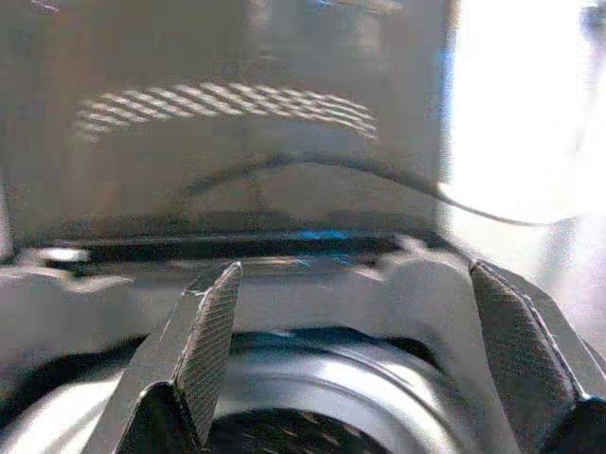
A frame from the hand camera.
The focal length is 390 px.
[request] What is the depth value of the point at x=99, y=294 in millimetres? No need to be exact.
[reply] 334 mm.
[request] What's the range from the camera to the point at x=421, y=425 in millimetres? No need to be exact.
[reply] About 364 mm.
[request] Say which is nearer to the lens: the point at x=55, y=272 or the point at x=545, y=363.
[reply] The point at x=545, y=363, I think.
[request] In this picture, how far from the camera is the point at x=359, y=216 in millimetres? No need to be exact.
[reply] Its depth is about 363 mm.
[request] Does the point at x=405, y=44 sit beyond the 200 mm mark from the camera?
[reply] yes
[request] Please report the distance between the lens and the point at x=73, y=280. Use millimetres. No need to be exact.
[reply] It's about 335 mm away.
